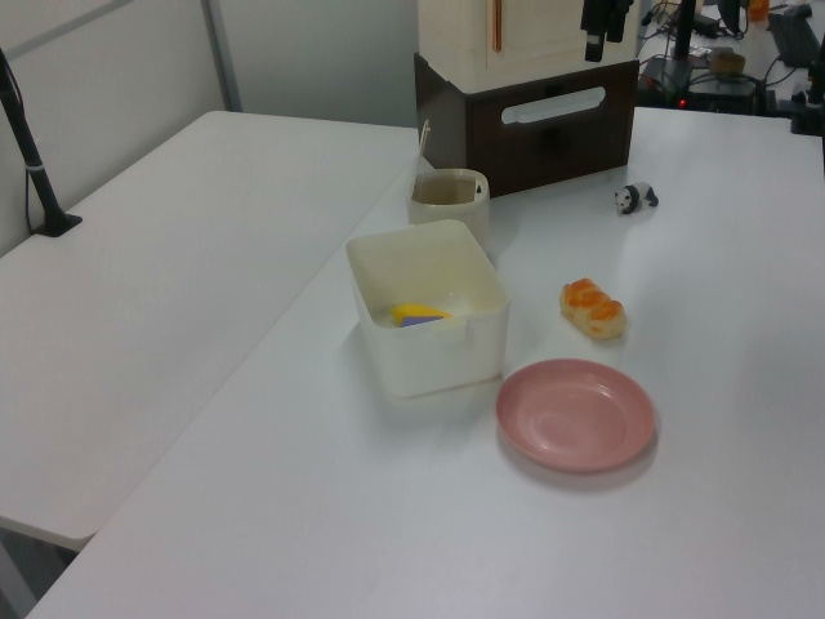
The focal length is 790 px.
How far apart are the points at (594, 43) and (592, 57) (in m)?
0.019
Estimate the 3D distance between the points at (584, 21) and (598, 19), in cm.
1.8
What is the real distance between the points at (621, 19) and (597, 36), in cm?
10.1
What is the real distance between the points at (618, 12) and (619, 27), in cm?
2.1
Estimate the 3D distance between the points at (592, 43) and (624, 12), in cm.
10.0
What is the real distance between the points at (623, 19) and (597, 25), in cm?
11.9
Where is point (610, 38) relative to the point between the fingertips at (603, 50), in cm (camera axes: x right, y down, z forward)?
1.6, -2.8, 3.0
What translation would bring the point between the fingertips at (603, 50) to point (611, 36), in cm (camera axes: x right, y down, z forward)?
1.8, -2.9, 2.8
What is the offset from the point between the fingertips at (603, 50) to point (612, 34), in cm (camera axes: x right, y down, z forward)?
1.9, -3.2, 2.5
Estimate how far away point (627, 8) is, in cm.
108.2
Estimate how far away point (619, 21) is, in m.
1.096
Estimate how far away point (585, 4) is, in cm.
99.3
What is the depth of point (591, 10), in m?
0.993
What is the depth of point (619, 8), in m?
1.089
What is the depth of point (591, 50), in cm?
103.6
